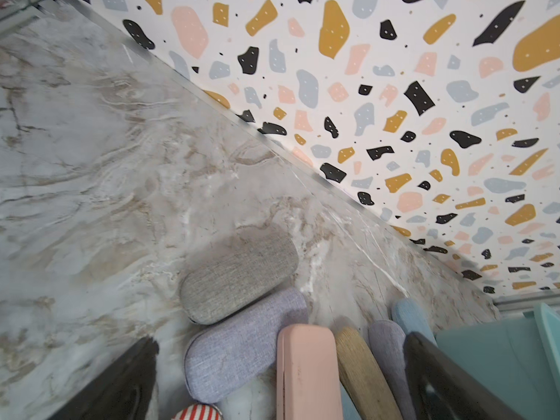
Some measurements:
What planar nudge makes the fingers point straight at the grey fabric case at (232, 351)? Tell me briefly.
Adjust 4.6 centimeters to the left and 14.4 centimeters down.
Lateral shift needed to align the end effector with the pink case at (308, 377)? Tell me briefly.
My estimate is 3.1 centimeters to the right.
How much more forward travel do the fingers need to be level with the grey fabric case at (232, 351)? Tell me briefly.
Roughly 9.9 centimeters ahead of the tips.
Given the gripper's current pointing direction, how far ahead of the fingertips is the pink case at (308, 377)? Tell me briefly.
Close to 9.2 centimeters.
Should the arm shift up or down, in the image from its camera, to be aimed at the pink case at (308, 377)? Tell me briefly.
Go down.
